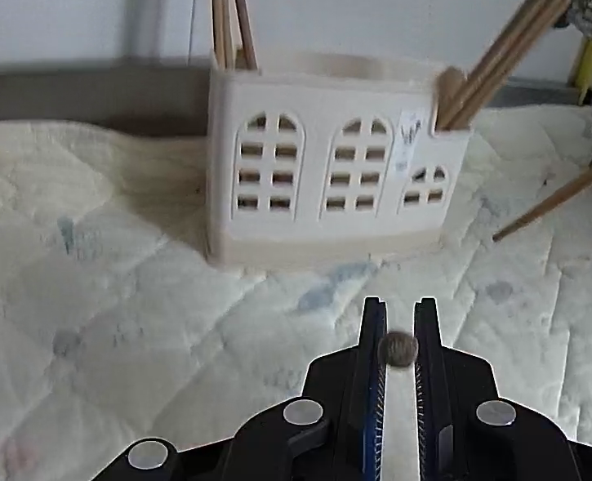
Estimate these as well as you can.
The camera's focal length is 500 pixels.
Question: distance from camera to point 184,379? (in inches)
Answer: approx. 10.9 in

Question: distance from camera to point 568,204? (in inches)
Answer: approx. 19.6 in

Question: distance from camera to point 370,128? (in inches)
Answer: approx. 12.6 in

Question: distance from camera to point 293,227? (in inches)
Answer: approx. 14.0 in

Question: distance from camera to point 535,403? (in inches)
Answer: approx. 10.8 in

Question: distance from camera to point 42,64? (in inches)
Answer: approx. 14.4 in

